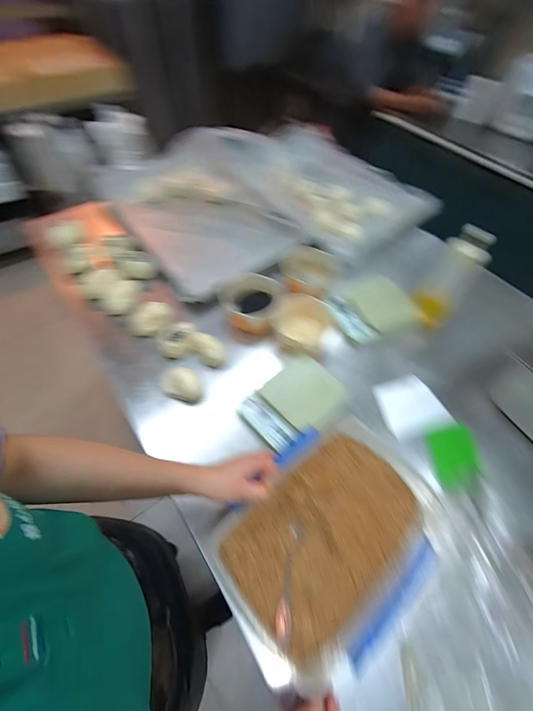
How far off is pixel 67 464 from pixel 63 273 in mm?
640

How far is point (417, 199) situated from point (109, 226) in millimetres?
1013

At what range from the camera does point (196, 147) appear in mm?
907

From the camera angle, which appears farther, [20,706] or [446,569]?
[446,569]

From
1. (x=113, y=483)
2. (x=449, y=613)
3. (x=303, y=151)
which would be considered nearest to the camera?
(x=113, y=483)

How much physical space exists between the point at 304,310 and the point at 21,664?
665 mm

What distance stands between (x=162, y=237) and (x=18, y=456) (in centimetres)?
75.7

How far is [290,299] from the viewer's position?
2.405ft

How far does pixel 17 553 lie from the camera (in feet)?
0.66

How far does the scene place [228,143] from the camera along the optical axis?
0.89m

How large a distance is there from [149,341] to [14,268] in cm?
220.3

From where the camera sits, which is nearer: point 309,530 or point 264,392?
point 309,530

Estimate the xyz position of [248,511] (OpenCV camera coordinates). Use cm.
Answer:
(-2.8, 23.9, 47.5)

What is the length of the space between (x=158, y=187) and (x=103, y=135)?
1311mm

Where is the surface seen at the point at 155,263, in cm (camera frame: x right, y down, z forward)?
(-29.0, -24.0, 81.5)

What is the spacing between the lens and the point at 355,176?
1241 millimetres

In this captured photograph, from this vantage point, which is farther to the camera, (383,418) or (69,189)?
(69,189)

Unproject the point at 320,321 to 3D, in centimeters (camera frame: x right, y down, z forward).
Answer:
(12.6, -8.1, 73.2)

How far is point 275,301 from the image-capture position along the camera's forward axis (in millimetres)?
729

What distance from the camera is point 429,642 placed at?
0.45 metres

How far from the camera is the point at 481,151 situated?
1758mm

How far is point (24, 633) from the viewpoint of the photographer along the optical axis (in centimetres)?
18.1

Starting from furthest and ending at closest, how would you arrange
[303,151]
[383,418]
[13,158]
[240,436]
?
1. [13,158]
2. [303,151]
3. [240,436]
4. [383,418]
